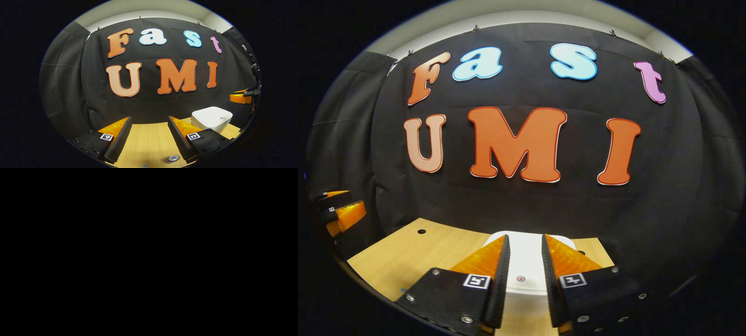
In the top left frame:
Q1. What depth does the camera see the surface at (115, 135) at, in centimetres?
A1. Roughly 6.6 centimetres from the viewpoint.

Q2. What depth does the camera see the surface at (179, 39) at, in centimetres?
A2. Roughly 51.4 centimetres from the viewpoint.

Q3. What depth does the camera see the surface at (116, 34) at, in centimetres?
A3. Roughly 50.5 centimetres from the viewpoint.

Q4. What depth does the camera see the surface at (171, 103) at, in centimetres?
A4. Roughly 60.2 centimetres from the viewpoint.

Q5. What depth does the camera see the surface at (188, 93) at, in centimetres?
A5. Roughly 58.6 centimetres from the viewpoint.

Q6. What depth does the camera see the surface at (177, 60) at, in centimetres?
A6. Roughly 53.5 centimetres from the viewpoint.

